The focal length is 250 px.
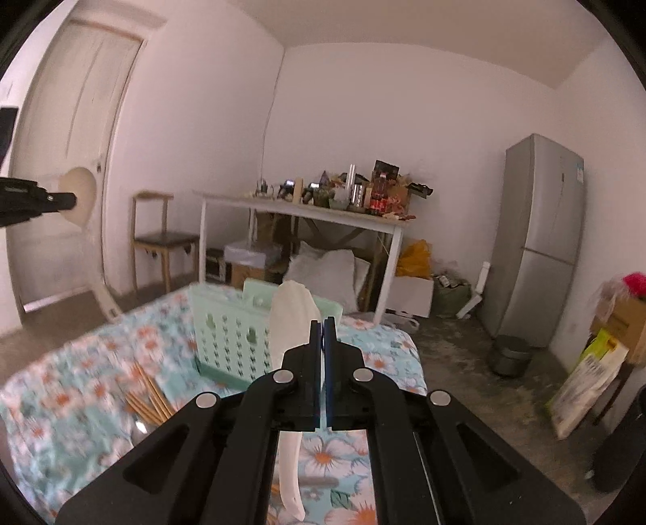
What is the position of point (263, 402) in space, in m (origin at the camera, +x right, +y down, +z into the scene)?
(-0.016, 0.040, 0.064)

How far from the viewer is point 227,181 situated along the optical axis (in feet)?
7.22

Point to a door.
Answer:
(73, 162)

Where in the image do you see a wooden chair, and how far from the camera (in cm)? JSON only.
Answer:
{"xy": [162, 238], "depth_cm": 140.5}

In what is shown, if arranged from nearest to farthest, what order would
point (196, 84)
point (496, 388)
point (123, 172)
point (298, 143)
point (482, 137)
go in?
point (496, 388), point (123, 172), point (196, 84), point (482, 137), point (298, 143)

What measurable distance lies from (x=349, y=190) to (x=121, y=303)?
5.485 ft

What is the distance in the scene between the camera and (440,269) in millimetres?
2077

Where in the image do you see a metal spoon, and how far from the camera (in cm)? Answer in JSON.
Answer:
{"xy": [139, 428], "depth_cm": 17.9}

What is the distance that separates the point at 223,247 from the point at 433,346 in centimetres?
204.2

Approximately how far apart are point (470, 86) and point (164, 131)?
9.238 ft

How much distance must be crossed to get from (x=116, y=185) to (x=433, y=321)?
8.429 ft

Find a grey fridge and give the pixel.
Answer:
(541, 242)

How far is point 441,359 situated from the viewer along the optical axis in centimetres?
131.1

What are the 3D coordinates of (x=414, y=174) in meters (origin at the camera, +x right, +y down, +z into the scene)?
(0.859, -0.844, 2.034)

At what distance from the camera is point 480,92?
1.63 metres

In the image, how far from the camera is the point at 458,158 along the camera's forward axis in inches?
73.57

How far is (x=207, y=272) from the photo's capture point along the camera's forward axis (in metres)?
1.98

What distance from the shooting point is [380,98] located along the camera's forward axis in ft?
6.60

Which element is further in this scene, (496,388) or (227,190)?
(227,190)

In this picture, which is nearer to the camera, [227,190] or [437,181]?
[437,181]

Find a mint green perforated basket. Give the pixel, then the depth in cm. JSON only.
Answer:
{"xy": [232, 343], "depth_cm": 28.2}

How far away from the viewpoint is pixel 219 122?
73.60 inches
